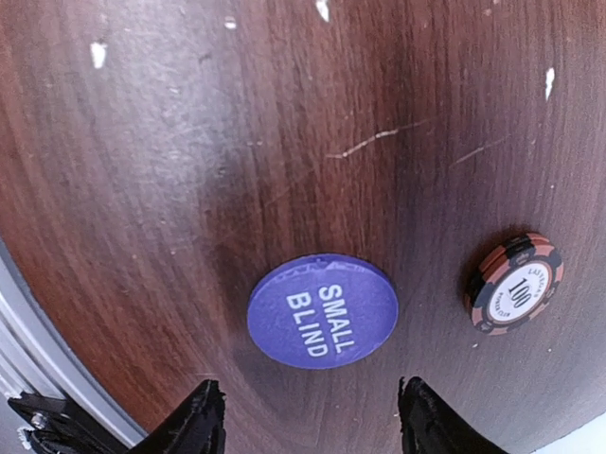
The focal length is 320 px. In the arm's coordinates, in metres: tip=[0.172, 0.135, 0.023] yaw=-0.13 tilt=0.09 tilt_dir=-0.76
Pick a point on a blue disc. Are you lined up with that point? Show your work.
Blue disc: pixel (323, 309)
Spot straight below the gripper: (309, 363)
Error right in the picture ~ 0.005 m
Error up in the picture ~ 0.026 m
Picture right, in the arm's axes = (cos(yaw), sin(yaw)) = (cos(-0.13), sin(-0.13)) = (0.992, -0.130)
Picture up, in the arm's axes = (-sin(yaw), cos(yaw)) = (0.130, 0.992)
Move = error right * picture right + error up * picture up = 0.005 * (0.992, -0.130) + 0.026 * (0.130, 0.992) = (0.008, 0.025) m
Goal = tip + move = (0.172, 0.135) + (0.008, 0.025) = (0.180, 0.160) m
Distance to move = sqrt(0.008**2 + 0.025**2) = 0.026 m
Lined up (within 0.02 m)? 0.026 >= 0.02, so no
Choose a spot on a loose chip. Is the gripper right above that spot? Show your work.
Loose chip: pixel (514, 285)
Spot straight below the gripper: (309, 363)
Error right in the picture ~ 0.069 m
Error up in the picture ~ 0.030 m
Picture right, in the arm's axes = (cos(yaw), sin(yaw)) = (cos(-0.13), sin(-0.13)) = (0.992, -0.130)
Picture up, in the arm's axes = (-sin(yaw), cos(yaw)) = (0.130, 0.992)
Move = error right * picture right + error up * picture up = 0.069 * (0.992, -0.130) + 0.030 * (0.130, 0.992) = (0.072, 0.021) m
Goal = tip + move = (0.172, 0.135) + (0.072, 0.021) = (0.244, 0.156) m
Distance to move = sqrt(0.072**2 + 0.021**2) = 0.075 m
Lined up (within 0.02 m)? 0.075 >= 0.02, so no
